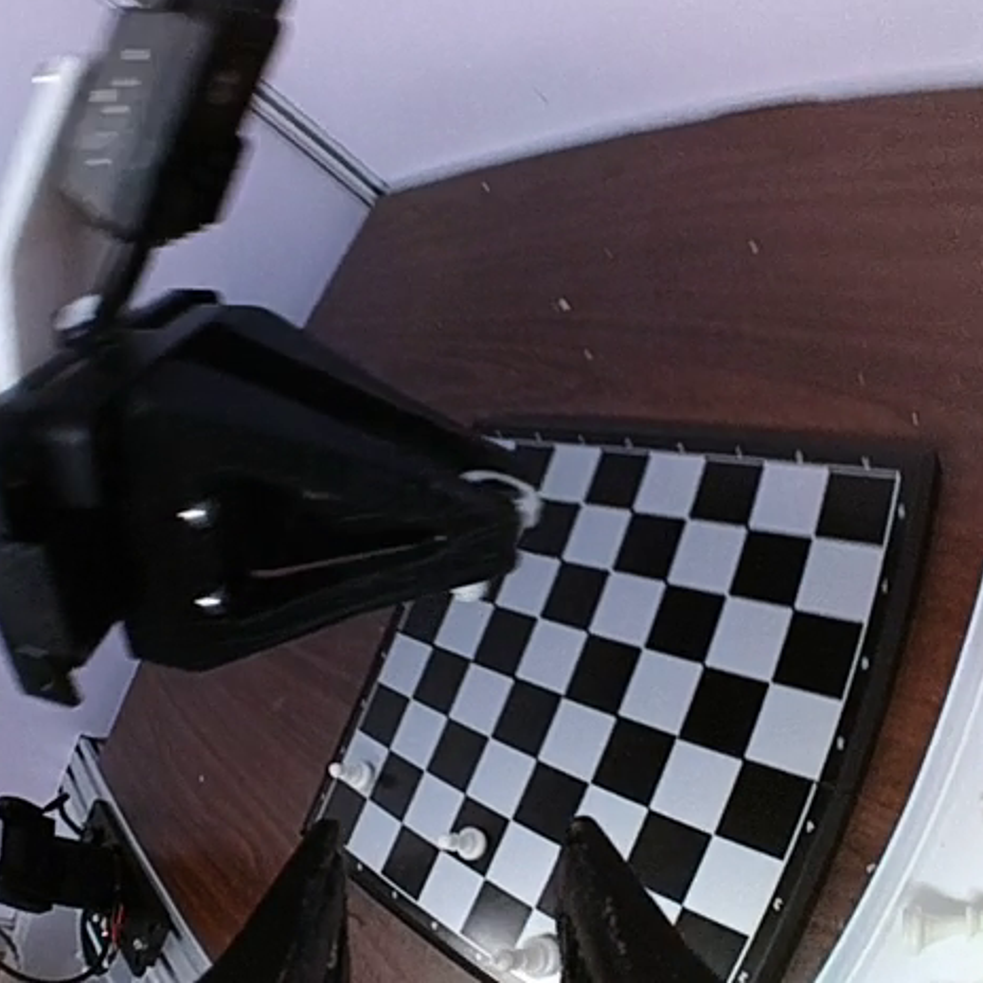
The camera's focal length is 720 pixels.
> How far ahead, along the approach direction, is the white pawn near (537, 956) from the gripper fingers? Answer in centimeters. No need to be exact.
Around 9 centimetres to go.
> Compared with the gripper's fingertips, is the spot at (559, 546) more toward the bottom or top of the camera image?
The spot at (559, 546) is closer to the top edge than the gripper's fingertips.
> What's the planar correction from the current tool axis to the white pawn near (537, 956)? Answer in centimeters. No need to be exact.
Move 4 centimetres to the right and 20 centimetres down to align with the white pawn near (537, 956).
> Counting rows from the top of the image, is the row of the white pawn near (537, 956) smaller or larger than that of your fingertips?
The row number is larger for the white pawn near (537, 956).
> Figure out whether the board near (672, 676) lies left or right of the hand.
Right, that's it.
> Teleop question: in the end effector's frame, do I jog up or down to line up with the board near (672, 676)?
In the gripper's frame, the vertical direction toward the board near (672, 676) is down.
